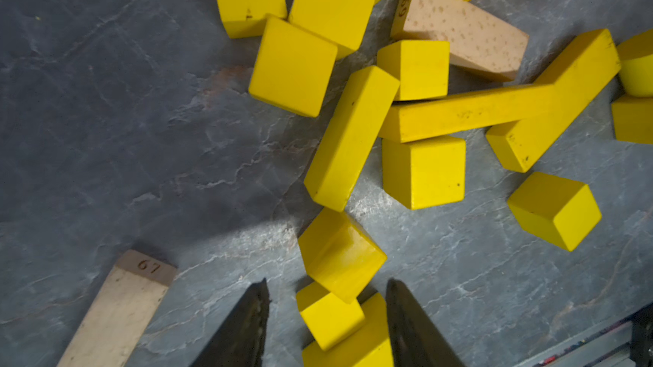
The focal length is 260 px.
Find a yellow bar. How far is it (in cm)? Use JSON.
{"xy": [485, 108], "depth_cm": 12.3}
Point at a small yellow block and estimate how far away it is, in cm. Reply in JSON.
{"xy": [344, 257], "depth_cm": 11.8}
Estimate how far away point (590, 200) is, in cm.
15.1
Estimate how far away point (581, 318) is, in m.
0.217
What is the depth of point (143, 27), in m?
0.110
